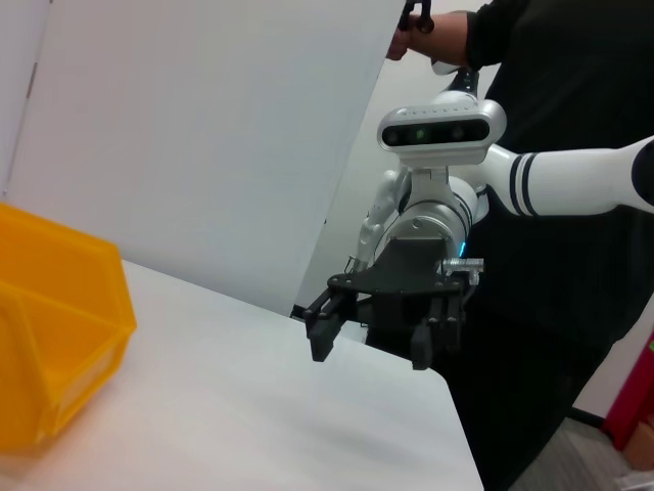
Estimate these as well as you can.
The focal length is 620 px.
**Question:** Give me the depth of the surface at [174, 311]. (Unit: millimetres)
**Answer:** 704 millimetres

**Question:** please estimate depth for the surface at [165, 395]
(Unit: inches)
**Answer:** 21.1 inches

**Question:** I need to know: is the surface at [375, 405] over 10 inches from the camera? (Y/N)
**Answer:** Y

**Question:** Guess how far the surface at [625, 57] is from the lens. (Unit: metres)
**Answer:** 0.849 metres

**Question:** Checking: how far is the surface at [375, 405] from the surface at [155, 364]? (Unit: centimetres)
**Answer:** 23.0 centimetres

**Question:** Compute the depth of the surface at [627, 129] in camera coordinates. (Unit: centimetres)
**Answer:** 86.0 centimetres

